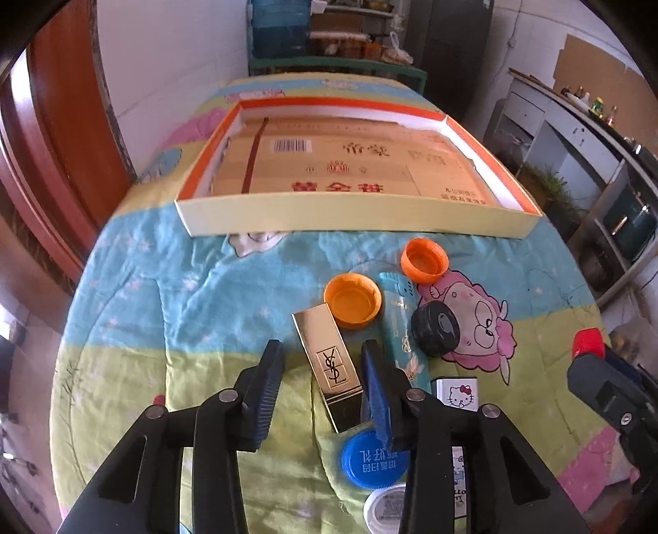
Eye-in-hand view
How far does the camera sit from the surface at (154, 316)? [centimetres] Answer: 12.8 centimeters
Let me know the depth of the blue cap at (370, 460). [centimetres] Answer: 8.7 centimeters
Checking: how far is the surface at (273, 314) from my camera right now? [centimetres] Answer: 13.5 centimeters
Distance between the shallow cardboard tray at (353, 219) and the gold lipstick case at (329, 365) please
[centimetres] Answer: 9.8 centimeters
Compute the norm of the vector from the blue cap at (370, 460) to the Hello Kitty box at (457, 392). [centimetres] Answer: 5.4 centimeters
For this image, determine the depth of the shallow cardboard tray at (353, 219). [centimetres] Answer: 16.4 centimeters
Any idea how far the black cap at (436, 332) is from the surface at (285, 221)? [centimetres] Answer: 11.3 centimeters
